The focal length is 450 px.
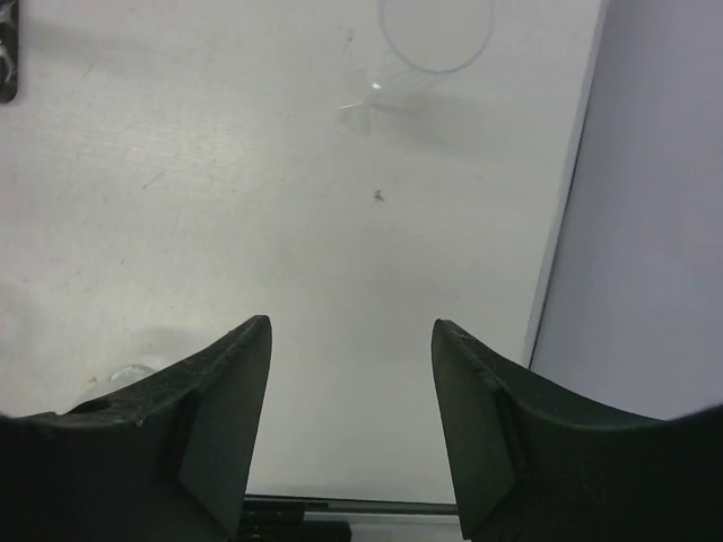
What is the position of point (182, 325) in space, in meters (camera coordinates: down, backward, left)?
(0.052, -0.409, 0.163)

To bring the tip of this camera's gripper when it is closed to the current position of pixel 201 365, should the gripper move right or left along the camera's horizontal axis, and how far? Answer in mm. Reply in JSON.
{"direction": "left", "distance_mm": 31}

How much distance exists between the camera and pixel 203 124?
0.382 metres

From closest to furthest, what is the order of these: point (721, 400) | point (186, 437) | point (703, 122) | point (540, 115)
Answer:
1. point (186, 437)
2. point (721, 400)
3. point (703, 122)
4. point (540, 115)

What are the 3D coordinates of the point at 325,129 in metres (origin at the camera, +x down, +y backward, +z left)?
(-0.126, -0.399, 0.030)

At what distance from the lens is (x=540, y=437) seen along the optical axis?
62 mm

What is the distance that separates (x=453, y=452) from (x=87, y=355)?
0.395 metres

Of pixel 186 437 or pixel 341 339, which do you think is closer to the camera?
pixel 186 437

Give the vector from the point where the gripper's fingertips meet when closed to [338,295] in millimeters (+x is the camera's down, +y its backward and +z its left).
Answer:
(6, -279, 17)

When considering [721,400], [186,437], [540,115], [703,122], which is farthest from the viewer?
[540,115]

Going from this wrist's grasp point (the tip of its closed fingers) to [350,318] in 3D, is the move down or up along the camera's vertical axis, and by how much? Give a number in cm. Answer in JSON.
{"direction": "down", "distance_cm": 2.9}

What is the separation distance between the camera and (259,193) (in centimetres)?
40.0

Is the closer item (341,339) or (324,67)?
(324,67)

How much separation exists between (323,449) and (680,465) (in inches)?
17.74

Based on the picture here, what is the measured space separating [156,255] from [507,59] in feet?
1.215

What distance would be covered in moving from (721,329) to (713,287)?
0.031 m

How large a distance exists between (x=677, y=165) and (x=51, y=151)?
519mm

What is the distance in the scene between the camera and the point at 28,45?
351 millimetres

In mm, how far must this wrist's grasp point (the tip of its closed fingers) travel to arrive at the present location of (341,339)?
291

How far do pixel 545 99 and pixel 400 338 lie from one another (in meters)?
0.271

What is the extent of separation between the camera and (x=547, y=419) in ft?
0.204

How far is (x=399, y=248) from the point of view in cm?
43.0

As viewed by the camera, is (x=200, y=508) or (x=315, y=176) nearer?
(x=200, y=508)

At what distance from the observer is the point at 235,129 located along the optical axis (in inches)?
15.23

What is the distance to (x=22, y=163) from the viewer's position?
1.196 feet

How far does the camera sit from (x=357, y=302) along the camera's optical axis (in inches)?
17.01

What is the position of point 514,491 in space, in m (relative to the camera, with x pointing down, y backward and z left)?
(0.036, -0.072, -0.025)
